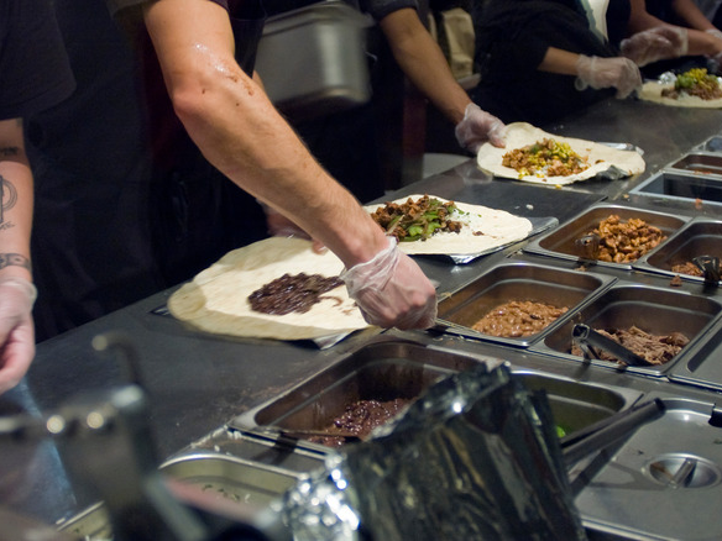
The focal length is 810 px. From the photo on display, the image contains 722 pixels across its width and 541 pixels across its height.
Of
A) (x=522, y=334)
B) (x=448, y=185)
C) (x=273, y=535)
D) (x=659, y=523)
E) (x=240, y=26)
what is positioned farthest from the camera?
(x=448, y=185)

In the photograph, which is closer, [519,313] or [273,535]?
[273,535]

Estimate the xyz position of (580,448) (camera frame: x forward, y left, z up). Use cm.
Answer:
(123, -33, -27)

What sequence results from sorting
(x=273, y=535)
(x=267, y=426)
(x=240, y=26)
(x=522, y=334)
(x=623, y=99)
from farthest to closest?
(x=623, y=99)
(x=240, y=26)
(x=522, y=334)
(x=267, y=426)
(x=273, y=535)

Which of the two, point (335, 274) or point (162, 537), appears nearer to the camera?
point (162, 537)

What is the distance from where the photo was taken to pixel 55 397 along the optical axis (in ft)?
5.08

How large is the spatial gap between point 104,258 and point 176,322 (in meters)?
0.71

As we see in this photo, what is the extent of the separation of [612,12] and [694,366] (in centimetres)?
329

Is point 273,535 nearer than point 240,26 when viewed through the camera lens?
Yes

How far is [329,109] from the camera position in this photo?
3.05 metres

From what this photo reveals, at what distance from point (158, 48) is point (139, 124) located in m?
0.82

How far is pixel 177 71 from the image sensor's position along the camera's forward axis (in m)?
1.62

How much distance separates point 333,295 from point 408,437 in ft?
3.93

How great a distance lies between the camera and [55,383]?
5.28 ft

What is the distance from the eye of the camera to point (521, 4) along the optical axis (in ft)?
13.0

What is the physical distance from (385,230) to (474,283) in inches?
17.1

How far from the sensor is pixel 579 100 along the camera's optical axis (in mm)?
4292

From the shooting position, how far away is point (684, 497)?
3.92 ft

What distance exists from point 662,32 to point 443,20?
131 cm

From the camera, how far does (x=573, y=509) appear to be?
3.20 feet

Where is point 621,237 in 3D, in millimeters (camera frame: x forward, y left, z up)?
(2261, -722, 91)

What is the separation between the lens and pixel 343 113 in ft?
11.0

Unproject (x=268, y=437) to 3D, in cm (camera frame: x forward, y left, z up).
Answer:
(138, 16, -29)
